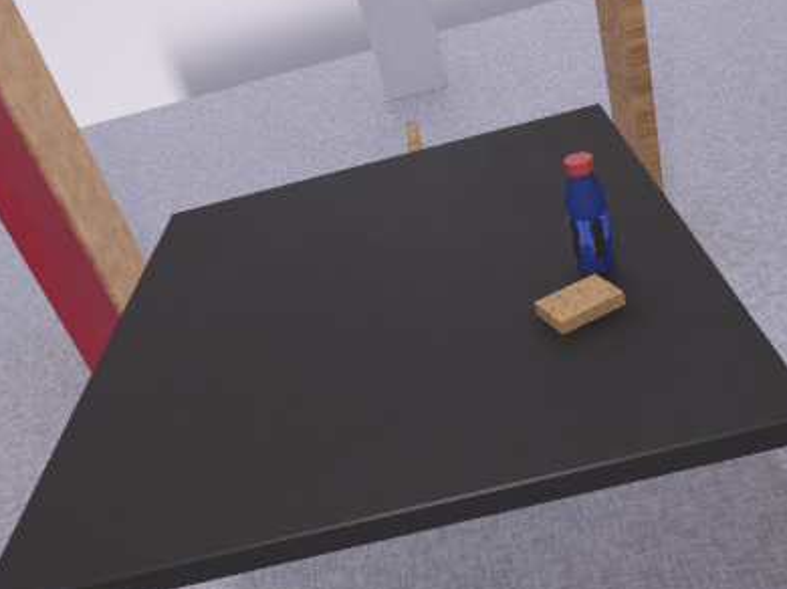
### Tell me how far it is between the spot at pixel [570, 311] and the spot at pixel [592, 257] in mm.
99 millimeters

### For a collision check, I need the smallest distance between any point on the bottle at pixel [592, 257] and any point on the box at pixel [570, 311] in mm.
27 millimeters

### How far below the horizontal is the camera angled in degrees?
29 deg

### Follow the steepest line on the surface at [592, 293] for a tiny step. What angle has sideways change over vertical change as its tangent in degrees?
89 deg

